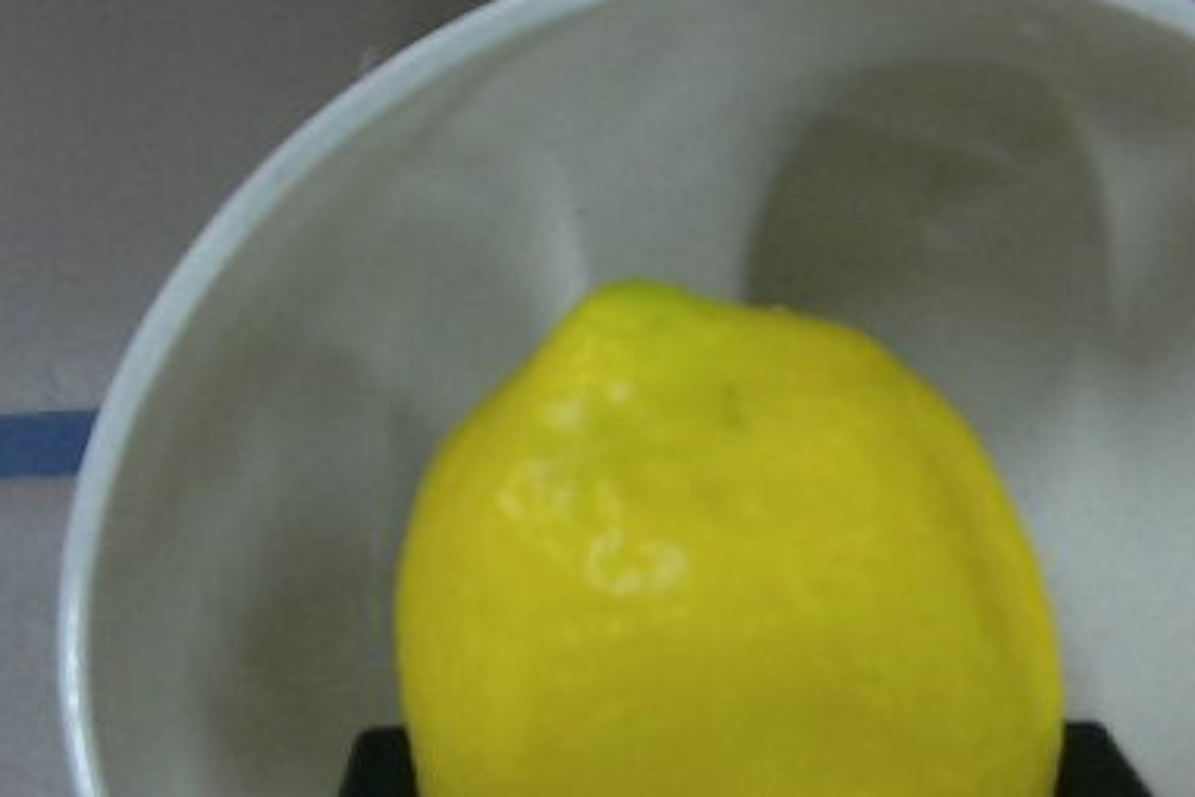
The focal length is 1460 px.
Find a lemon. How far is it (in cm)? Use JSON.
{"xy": [729, 660], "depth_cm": 12.9}
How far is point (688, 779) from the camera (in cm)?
12.9
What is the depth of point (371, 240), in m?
0.181
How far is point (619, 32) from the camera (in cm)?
18.2
